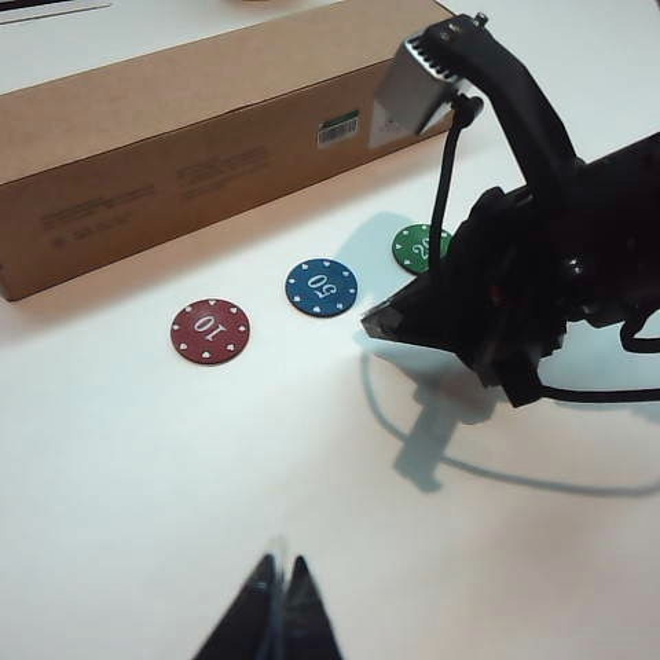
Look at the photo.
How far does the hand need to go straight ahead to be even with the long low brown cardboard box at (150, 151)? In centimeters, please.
24 centimeters
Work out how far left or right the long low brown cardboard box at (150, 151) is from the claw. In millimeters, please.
left: 84 millimeters
